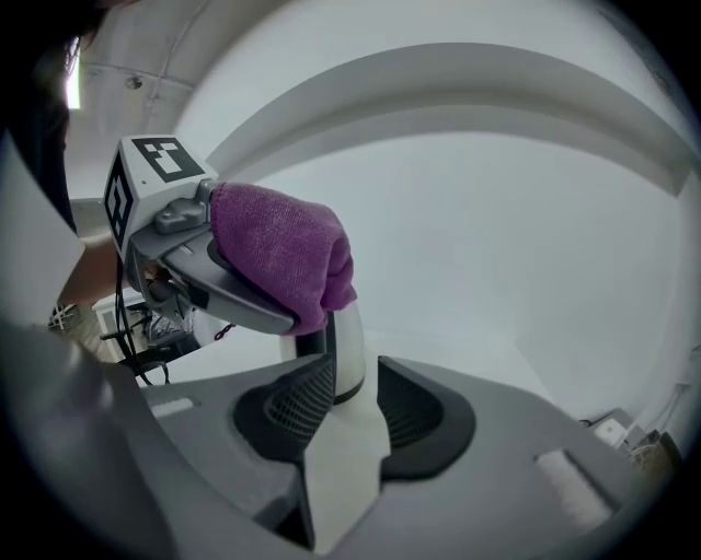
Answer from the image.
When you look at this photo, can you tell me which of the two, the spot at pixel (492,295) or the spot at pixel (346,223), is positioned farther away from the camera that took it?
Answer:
The spot at pixel (346,223).
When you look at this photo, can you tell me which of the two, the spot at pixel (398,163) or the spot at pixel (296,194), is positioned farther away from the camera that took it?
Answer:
The spot at pixel (296,194).
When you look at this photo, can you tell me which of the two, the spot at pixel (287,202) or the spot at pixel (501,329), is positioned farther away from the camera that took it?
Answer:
The spot at pixel (501,329).
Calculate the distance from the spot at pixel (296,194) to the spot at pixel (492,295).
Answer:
Around 23.8 inches.
